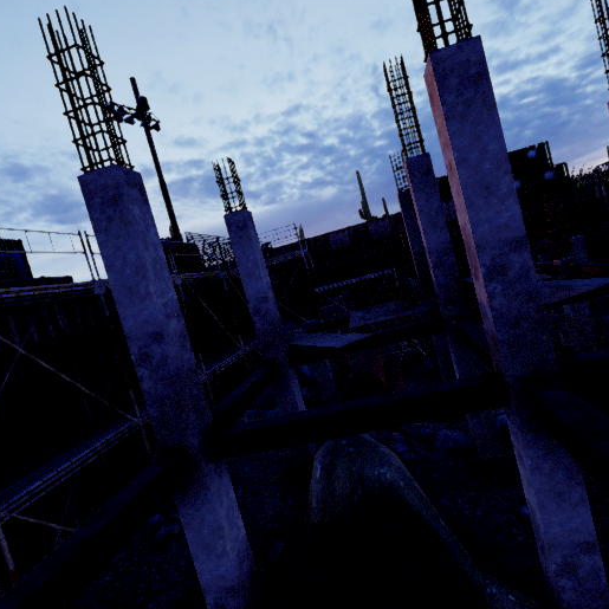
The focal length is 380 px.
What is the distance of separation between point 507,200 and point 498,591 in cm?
550

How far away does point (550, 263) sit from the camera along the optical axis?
14.4m

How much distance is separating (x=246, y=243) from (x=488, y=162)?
23.2 ft

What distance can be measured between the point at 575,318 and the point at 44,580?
51.9 ft

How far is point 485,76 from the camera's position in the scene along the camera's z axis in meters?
4.31

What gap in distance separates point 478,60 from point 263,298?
7.44m

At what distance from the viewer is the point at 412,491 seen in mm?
6641

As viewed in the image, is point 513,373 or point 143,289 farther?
point 143,289

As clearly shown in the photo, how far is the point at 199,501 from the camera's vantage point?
5.79 metres

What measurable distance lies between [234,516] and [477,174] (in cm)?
616

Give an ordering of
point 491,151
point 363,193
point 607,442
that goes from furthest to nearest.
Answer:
point 363,193
point 491,151
point 607,442

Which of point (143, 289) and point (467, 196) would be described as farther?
point (143, 289)

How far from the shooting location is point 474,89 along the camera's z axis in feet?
14.3

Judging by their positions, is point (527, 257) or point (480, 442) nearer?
point (527, 257)

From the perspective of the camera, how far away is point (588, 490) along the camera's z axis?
8663mm

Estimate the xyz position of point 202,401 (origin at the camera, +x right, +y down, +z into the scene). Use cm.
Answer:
(-159, 153, 612)

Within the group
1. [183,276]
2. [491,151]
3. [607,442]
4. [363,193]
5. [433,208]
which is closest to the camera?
[607,442]

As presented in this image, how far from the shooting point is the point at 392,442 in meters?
11.8

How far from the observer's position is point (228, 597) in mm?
5895

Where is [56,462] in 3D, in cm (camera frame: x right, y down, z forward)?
(-563, 360, 905)

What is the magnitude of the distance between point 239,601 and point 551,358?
569 centimetres

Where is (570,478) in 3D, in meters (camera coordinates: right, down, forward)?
(3.38, 2.21, 4.66)

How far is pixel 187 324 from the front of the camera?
1757cm
